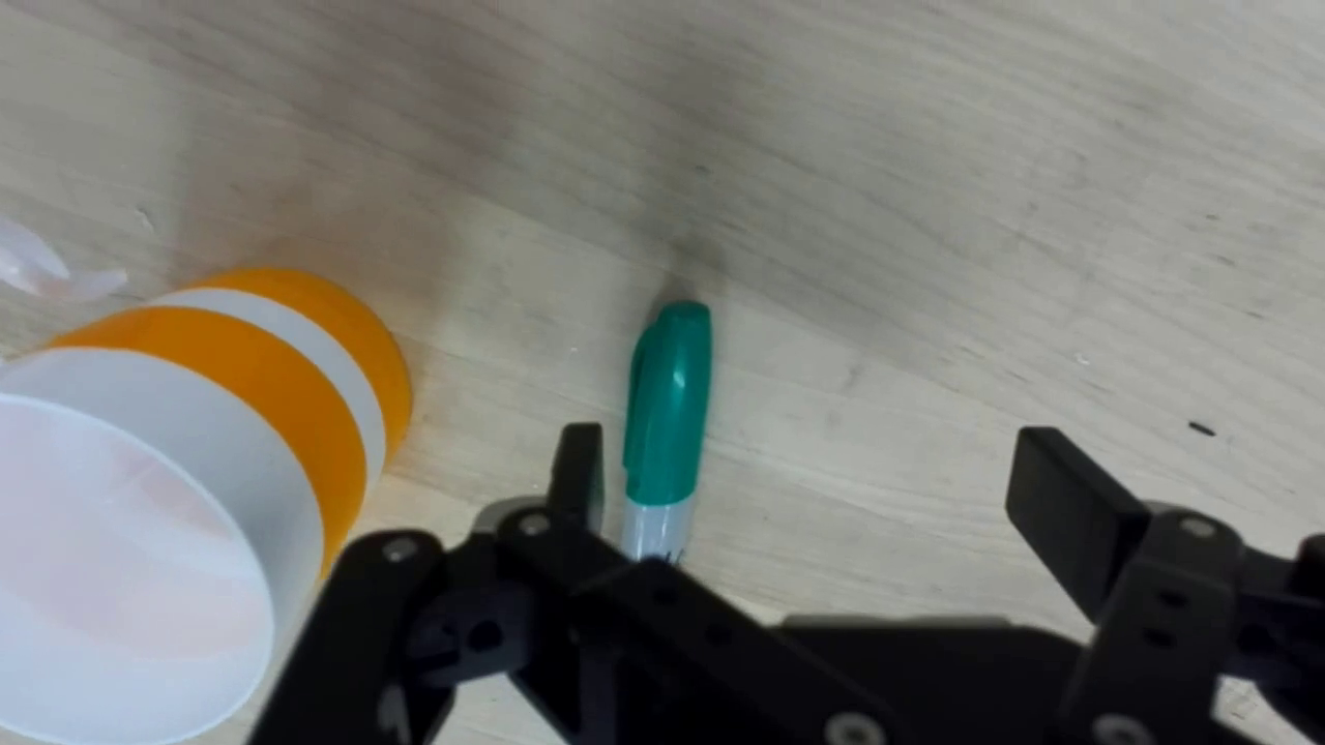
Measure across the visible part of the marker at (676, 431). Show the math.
Actual size ≈ 2.0 cm
Endpoints: (626, 426), (704, 434)
Size in the image = sqrt((704 - 626)^2 + (434 - 426)^2) = 78 px
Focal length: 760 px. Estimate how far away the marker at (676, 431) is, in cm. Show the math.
Distance from the camera = focal length * actual size / size in the image = 760 * 2.0 / 78 = 19.5 cm
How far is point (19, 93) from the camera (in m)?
0.175
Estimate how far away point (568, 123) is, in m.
0.176
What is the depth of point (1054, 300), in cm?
19.1
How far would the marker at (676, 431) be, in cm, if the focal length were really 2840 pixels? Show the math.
Distance from the camera = focal length * actual size / size in the image = 2840 * 2.0 / 78 = 72.8 cm
